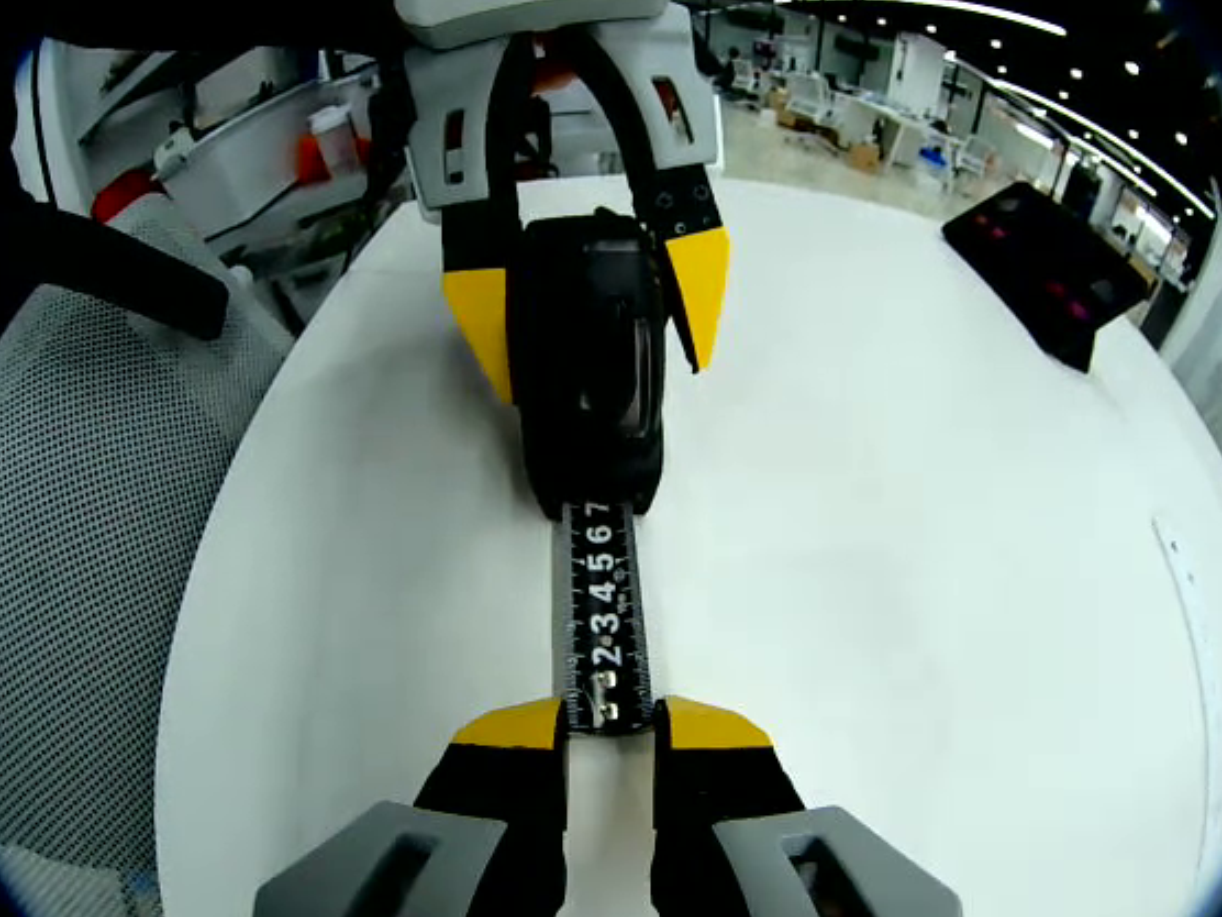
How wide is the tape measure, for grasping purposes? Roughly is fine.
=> 1 inch
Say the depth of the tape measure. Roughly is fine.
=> 5 inches
